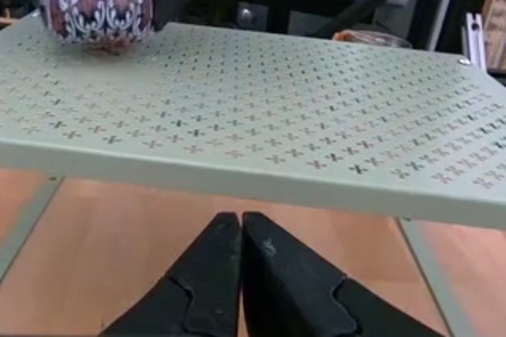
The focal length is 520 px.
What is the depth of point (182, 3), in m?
0.286
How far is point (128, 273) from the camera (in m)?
0.328
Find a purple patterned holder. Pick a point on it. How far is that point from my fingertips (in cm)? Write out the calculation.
Where the fingertips would meet: pixel (235, 234), depth ≈ 11.0 cm
Purple patterned holder: pixel (96, 3), depth ≈ 25.1 cm
Forward = object depth - fingertip depth = 25.1 - 11.0 = 14.1 cm
Right of the fingertips ≈ -5.5 cm
Down from the fingertips ≈ -8.7 cm
Total distance = sqrt(forward^2 + right^2 + down^2) = sqrt(14.1^2 + (-5.5)^2 + (-8.7)^2) = 17.5 cm
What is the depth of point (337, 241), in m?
0.380
